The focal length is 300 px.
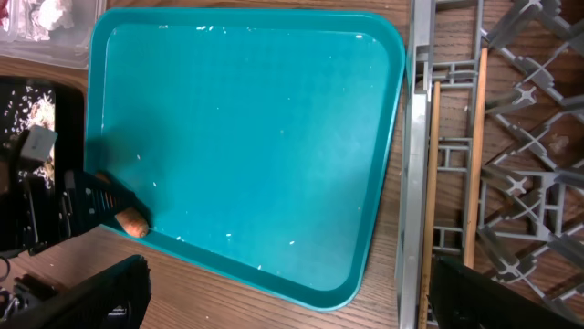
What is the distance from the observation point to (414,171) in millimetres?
187

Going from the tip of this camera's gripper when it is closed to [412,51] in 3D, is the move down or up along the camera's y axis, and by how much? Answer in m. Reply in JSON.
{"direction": "up", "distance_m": 0.105}

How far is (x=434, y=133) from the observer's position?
251mm

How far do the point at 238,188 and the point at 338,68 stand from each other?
17.5 cm

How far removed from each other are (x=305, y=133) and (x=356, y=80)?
0.074m

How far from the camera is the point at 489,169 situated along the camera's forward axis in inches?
8.74

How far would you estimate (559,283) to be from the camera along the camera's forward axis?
0.245m

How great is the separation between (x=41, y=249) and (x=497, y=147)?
480mm

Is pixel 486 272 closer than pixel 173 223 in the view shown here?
Yes

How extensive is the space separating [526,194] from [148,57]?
0.442 metres

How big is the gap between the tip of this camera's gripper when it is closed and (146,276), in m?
0.046

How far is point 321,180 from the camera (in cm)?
31.3

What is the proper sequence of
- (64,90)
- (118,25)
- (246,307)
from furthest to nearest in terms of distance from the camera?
1. (64,90)
2. (118,25)
3. (246,307)

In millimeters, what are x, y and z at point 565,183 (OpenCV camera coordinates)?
(206, 15, 219)

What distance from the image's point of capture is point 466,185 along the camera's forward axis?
254mm

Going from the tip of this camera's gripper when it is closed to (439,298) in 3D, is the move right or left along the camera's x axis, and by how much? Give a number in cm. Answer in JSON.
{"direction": "right", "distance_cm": 4.6}

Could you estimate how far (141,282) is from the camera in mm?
91

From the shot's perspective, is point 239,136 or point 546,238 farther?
point 239,136

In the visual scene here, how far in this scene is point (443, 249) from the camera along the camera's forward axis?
0.857ft

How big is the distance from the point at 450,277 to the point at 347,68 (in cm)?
24.7

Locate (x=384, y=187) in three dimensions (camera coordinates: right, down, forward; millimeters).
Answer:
(94, 24, 291)

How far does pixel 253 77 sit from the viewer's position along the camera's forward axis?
0.334 metres

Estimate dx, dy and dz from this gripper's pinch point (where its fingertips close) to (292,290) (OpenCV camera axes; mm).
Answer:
(4, 106, 234)

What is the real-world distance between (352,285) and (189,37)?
342mm

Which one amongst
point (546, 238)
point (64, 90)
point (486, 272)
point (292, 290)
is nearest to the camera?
point (546, 238)

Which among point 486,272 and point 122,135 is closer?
point 486,272

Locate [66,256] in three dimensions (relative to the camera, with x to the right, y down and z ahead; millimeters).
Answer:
(-371, 154, 487)
